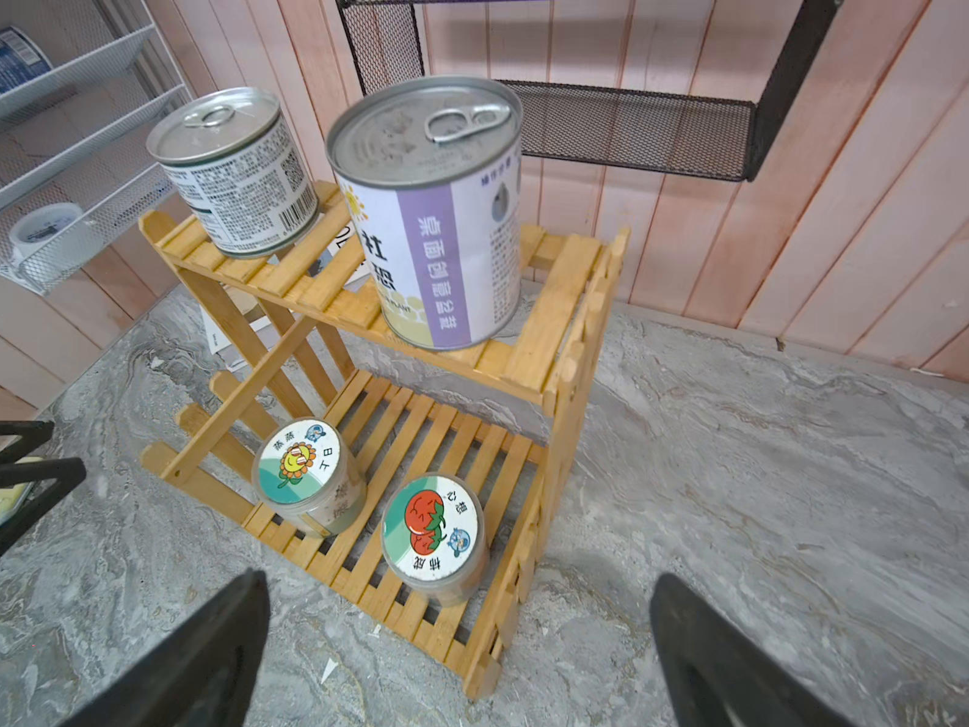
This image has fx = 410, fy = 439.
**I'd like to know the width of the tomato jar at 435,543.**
roughly 0.090 metres

